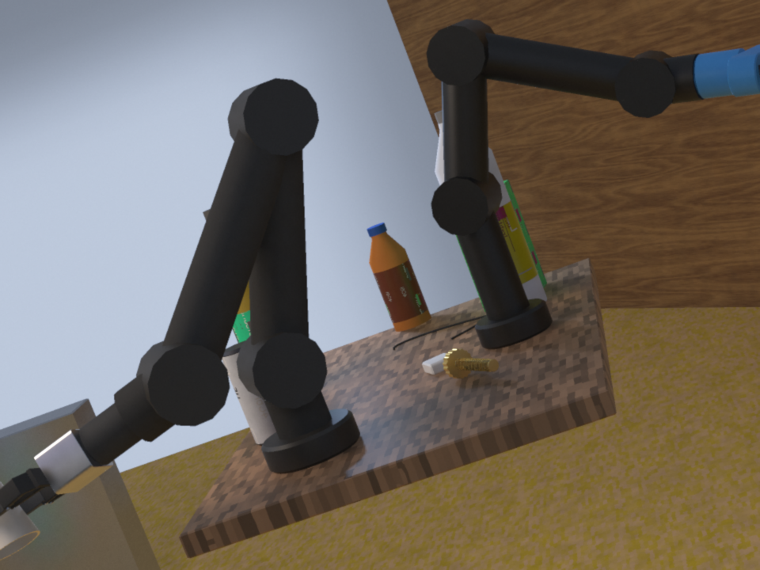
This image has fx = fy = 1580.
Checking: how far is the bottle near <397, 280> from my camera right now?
Roughly 2.48 meters.
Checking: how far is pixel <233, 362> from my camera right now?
Roughly 2.05 meters.
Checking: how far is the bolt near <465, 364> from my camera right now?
Roughly 1.98 meters.
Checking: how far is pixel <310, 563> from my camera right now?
Roughly 4.79 meters.
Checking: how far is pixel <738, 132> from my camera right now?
Roughly 5.45 meters.
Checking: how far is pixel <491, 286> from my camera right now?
Roughly 2.10 meters.
